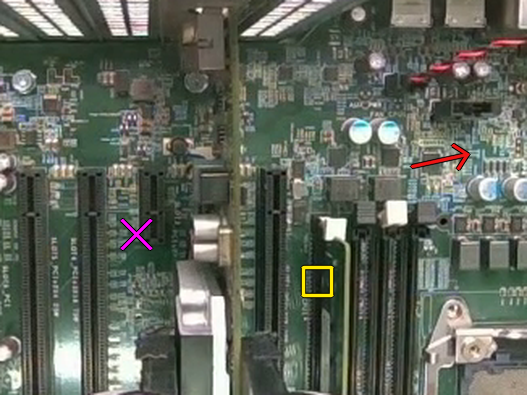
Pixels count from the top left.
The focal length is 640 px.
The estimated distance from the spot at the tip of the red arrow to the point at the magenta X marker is 0.120 metres.
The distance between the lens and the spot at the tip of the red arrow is 0.236 metres.
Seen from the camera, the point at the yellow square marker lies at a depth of 0.225 metres.
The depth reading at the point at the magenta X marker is 0.219 metres.
